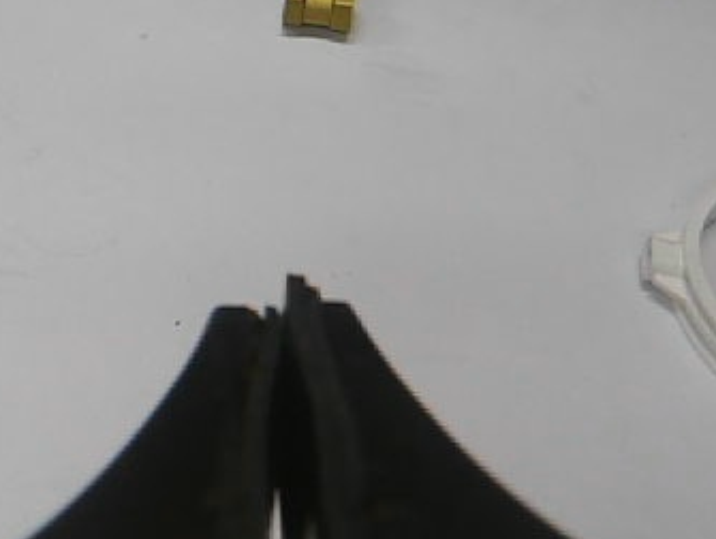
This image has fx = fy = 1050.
| more distant: the spot at 691,88 or the spot at 655,259 | spot at 691,88 |
| the spot at 712,129 depth (centimetres) | 50.0 |
| the spot at 712,353 z-depth (centimetres) | 41.3 |
| the spot at 492,152 depth value (centimetres) | 47.1 |
| the spot at 567,345 depth from viewpoint (centimetres) | 41.4 |
| distance the spot at 520,255 to the spot at 567,345 (centimetres) | 4.4 |
